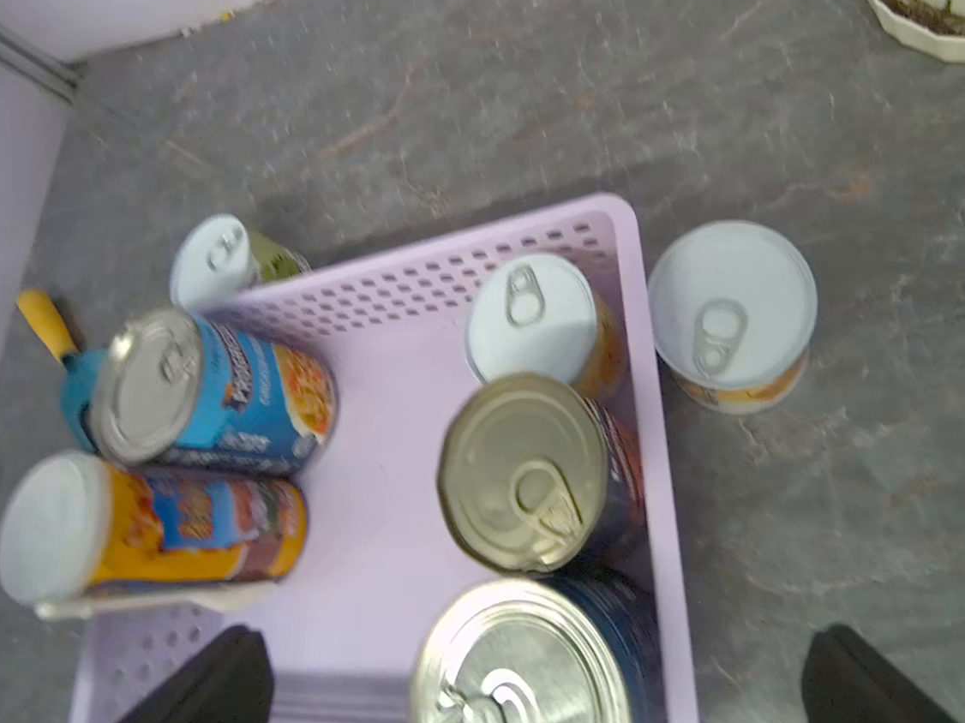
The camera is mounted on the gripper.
What is the forward (approach-axis) distance from the jaw tips to the basket at (374, 312)?
a. 0.179 m
b. 0.278 m
c. 0.432 m
d. 0.115 m
=> b.
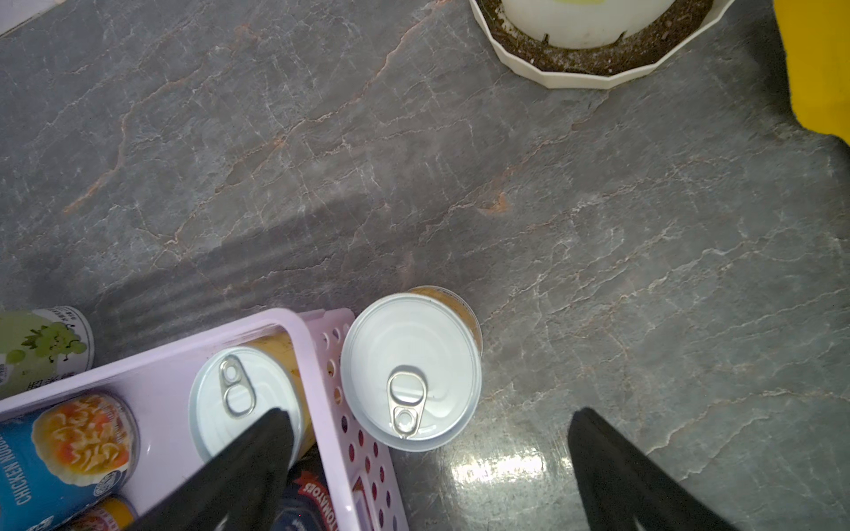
What is the forward (approach-axis) distance from the jaw tips to the white-topped can at (411, 349)?
a. 0.198 m
b. 0.030 m
c. 0.105 m
d. 0.056 m
=> d.
